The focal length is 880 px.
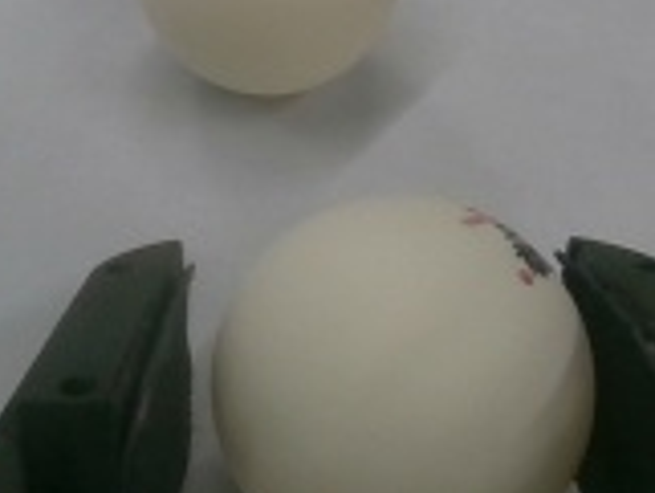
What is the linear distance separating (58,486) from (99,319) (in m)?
0.017

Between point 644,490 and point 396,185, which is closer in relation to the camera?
point 644,490

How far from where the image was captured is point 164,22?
12.3 cm

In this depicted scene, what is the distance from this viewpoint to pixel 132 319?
77 mm

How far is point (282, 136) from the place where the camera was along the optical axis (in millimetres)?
135

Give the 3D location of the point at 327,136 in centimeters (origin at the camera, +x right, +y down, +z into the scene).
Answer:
(0.0, -1.7, 13.6)

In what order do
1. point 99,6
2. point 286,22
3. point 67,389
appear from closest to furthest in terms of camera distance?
point 67,389 → point 286,22 → point 99,6

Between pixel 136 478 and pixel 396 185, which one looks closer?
pixel 136 478

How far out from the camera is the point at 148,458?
0.241ft

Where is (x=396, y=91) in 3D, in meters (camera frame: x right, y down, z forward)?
(0.011, -0.025, 0.143)

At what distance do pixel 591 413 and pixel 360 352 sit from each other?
25 millimetres

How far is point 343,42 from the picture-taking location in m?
0.122

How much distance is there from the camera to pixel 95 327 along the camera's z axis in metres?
0.076

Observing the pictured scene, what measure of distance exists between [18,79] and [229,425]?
8.2 cm

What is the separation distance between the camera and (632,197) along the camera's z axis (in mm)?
136

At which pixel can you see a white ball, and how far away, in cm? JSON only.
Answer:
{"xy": [404, 385], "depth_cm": 6.8}

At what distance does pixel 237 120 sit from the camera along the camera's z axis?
13.6 centimetres
